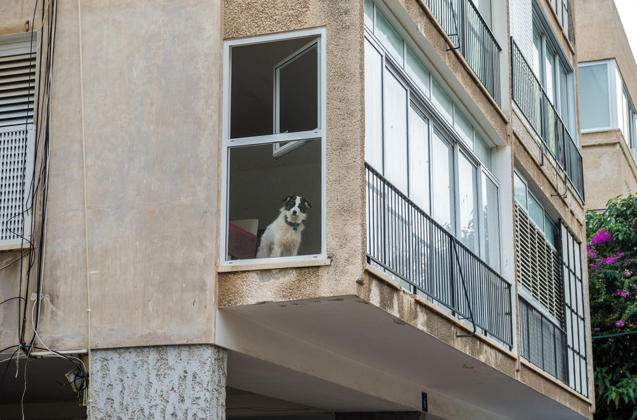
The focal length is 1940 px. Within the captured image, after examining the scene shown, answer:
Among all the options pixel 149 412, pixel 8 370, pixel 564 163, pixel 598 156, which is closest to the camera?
pixel 149 412

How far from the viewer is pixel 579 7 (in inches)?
1799

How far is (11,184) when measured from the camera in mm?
17750

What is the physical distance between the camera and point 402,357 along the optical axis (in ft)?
70.8

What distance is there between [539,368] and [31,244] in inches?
457

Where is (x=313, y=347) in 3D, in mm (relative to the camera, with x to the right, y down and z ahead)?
(-48, 1371, 19422)

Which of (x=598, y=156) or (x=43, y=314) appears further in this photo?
(x=598, y=156)

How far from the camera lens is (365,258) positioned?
15797 mm

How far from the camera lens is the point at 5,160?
17.9m

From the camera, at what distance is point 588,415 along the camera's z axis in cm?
3287

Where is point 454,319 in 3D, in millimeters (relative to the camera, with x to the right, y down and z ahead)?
(1435, 1153, 20516)

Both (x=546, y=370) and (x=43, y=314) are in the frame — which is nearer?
(x=43, y=314)

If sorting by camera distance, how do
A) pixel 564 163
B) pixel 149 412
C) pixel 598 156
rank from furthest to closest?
1. pixel 598 156
2. pixel 564 163
3. pixel 149 412

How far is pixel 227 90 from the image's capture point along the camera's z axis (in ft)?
55.6

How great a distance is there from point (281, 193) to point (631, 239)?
929 inches

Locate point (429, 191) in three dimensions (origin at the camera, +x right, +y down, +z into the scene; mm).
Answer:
(1216, -207, 21391)

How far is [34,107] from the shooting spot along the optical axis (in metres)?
18.0

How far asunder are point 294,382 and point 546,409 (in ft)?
36.5

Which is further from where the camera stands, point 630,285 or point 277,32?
point 630,285

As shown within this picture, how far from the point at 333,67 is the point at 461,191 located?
7.51 meters

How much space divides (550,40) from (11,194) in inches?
730

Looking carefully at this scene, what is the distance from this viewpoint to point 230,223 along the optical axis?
16469mm

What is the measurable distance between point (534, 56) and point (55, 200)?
16.5 metres
